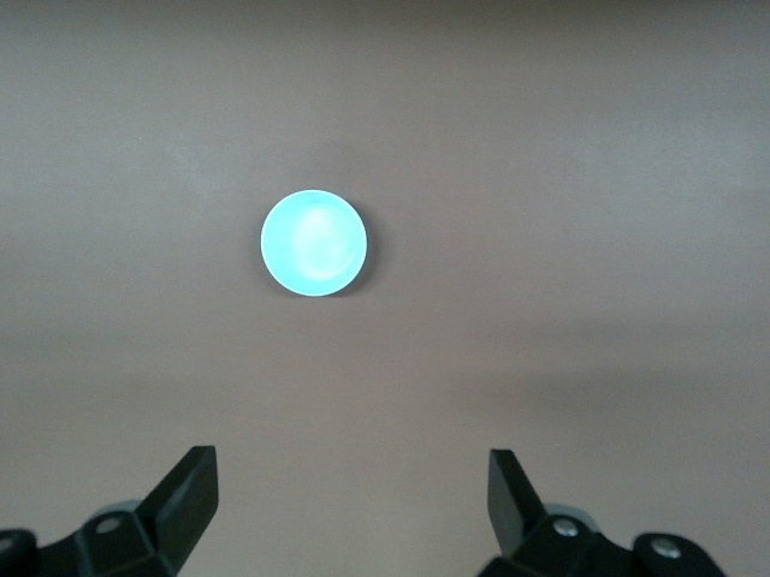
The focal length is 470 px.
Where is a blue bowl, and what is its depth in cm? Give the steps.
Pixel: (314, 244)
Opposite edges: (260, 243), (367, 243)
Span in the image = 367 − 260 = 107 px
True span ≈ 12.3 cm
Distance = focal length × true span ÷ span in the image = 470 × 12.3 ÷ 107 = 54.0 cm
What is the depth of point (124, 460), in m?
0.610
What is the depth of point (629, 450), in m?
0.590
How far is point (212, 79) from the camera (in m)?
0.544
